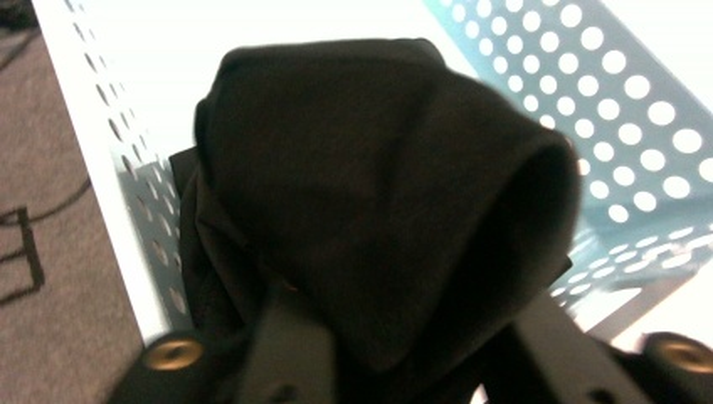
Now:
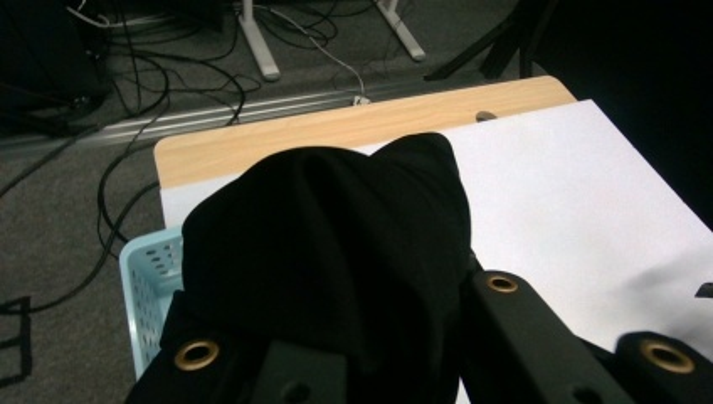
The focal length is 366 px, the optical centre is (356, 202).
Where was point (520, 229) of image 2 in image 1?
out of view
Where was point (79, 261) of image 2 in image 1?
[74, 165]
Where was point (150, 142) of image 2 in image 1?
hidden
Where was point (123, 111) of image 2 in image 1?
out of view
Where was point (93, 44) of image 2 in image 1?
out of view
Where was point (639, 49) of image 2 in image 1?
out of view
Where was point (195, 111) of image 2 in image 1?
out of view
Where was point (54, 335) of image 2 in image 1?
[62, 244]
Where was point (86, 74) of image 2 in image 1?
out of view
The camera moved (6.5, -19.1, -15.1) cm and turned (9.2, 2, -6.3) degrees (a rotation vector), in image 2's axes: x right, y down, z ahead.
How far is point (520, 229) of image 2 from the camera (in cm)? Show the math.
In image 1: out of view, so can't triangulate
Depth by eye ≈ 53.7 cm
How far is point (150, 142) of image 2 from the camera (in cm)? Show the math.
In image 1: hidden, so can't triangulate
Depth by eye ≈ 124.0 cm
